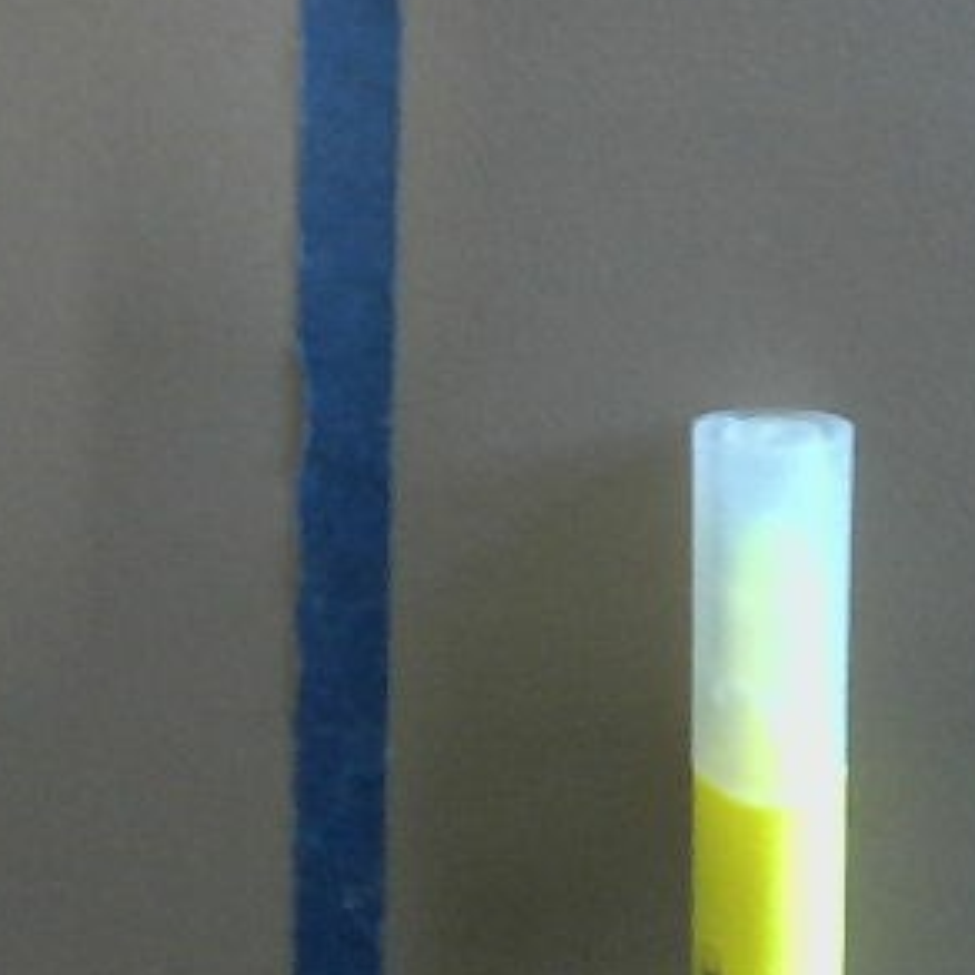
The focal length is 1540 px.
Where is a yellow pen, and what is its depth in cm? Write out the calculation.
Position in the image: (769, 469)
Opposite edges: (692, 752), (846, 752)
Apparent size = 846 − 692 = 154 px
Real size ≈ 1.6 cm
Depth = focal length × real size / apparent size = 1540 × 1.6 / 154 = 16.0 cm
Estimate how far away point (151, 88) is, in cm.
15.5
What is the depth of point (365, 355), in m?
0.159
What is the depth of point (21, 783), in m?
0.167
